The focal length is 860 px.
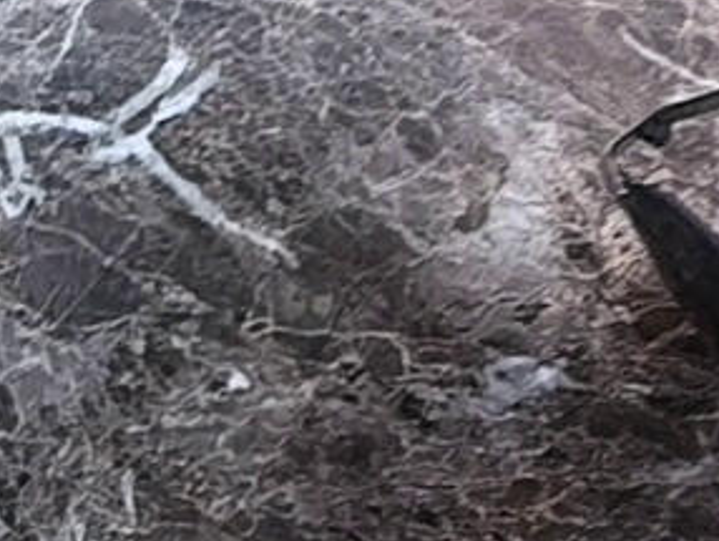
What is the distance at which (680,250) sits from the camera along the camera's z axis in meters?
0.138

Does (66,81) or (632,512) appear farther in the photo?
(66,81)

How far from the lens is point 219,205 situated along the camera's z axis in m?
0.179

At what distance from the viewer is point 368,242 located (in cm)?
17.5

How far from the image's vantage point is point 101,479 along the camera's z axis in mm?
165

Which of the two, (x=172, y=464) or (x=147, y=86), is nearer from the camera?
(x=172, y=464)

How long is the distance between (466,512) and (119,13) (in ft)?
0.447

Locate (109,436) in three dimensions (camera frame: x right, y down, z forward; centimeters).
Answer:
(-5.0, 3.4, 16.8)

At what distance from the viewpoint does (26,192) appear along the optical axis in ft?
0.602

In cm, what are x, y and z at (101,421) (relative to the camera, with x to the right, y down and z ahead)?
(-5.2, 3.1, 16.9)

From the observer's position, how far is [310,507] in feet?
0.530

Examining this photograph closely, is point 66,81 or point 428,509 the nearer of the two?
point 428,509

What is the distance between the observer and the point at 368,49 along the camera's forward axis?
187mm

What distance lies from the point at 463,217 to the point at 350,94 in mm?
36

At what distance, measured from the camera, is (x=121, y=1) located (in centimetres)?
19.5

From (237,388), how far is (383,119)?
0.210 ft

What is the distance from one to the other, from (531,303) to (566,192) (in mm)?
25

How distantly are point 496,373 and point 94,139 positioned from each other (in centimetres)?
10.1

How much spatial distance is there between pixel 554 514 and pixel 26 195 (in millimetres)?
131

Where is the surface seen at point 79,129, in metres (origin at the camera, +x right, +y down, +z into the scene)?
(-0.063, -0.033, 0.187)

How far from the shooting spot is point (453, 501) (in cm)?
16.0
